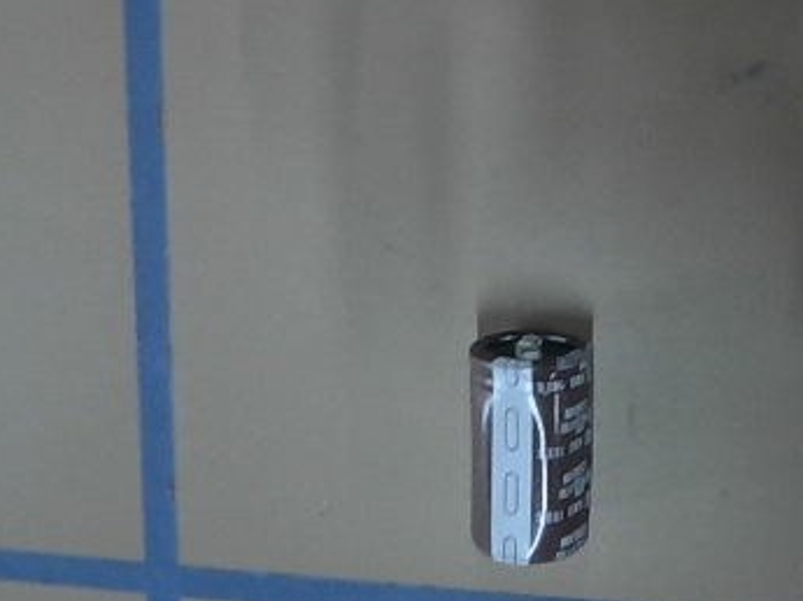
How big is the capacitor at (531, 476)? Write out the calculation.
True size: about 5.6 cm
Edges: (531, 331), (531, 562)
Size in the image = 562 - 331 = 231 px
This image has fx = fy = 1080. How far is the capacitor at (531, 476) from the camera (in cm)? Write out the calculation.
Depth = focal length * true size / size in the image = 1080 * 5.6 / 231 = 26.2 cm
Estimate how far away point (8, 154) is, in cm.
28.6
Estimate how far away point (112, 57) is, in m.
0.28
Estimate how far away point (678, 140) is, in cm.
26.5
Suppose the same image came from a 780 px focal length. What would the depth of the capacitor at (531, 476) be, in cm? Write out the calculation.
Depth = focal length * true size / size in the image = 780 * 5.6 / 231 = 18.9 cm
